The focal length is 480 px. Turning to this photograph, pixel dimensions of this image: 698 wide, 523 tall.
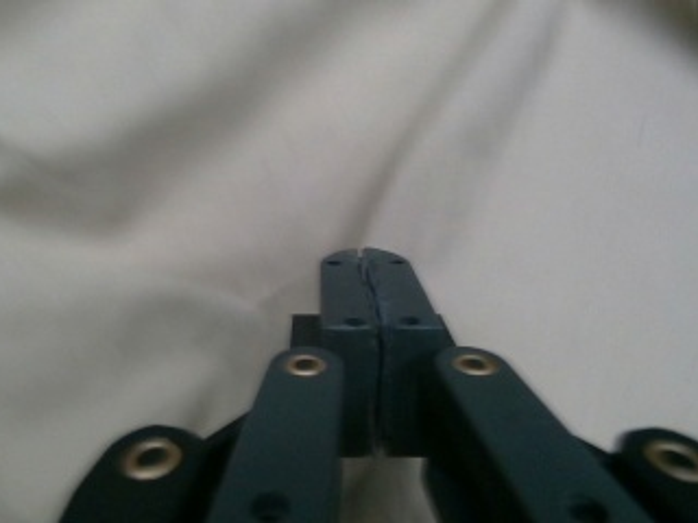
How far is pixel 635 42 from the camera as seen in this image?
212mm

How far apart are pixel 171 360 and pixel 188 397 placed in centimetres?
1.2

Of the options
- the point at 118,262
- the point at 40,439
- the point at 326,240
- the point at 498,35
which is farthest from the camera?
the point at 498,35

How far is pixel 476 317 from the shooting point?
0.156 meters

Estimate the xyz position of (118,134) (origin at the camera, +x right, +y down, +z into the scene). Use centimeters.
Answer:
(-7.7, -4.3, 15.3)

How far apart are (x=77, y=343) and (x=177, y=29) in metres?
0.121

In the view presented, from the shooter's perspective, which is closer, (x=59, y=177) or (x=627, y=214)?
(x=59, y=177)

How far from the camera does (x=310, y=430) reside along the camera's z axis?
60 mm

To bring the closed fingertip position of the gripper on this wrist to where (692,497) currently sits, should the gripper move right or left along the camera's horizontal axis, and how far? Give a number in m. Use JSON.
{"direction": "right", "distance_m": 0.037}

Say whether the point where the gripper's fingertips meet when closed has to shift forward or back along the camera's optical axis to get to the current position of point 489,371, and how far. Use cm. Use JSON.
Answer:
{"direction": "back", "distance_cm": 4.1}

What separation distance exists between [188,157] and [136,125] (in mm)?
21

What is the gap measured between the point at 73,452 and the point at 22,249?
60 millimetres

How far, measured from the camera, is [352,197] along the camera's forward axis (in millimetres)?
167

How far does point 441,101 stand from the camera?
0.184 meters

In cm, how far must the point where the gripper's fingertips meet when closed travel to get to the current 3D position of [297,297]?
3.9

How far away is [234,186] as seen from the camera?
0.160 meters

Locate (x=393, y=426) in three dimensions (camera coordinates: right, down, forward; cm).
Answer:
(0.8, 2.9, 8.4)

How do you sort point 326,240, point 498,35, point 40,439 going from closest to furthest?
point 40,439
point 326,240
point 498,35

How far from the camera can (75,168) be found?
0.469 feet

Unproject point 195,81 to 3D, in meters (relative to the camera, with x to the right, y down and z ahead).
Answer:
(-0.055, -0.064, 0.165)

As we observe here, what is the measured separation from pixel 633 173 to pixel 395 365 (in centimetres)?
15.5

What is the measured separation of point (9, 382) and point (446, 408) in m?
0.104

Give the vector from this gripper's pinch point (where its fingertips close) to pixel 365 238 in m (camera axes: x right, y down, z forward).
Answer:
(0.004, -0.015, 0.050)

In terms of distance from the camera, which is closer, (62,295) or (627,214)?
(62,295)

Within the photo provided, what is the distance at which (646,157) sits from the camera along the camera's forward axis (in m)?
0.193

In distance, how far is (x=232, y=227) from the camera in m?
0.153
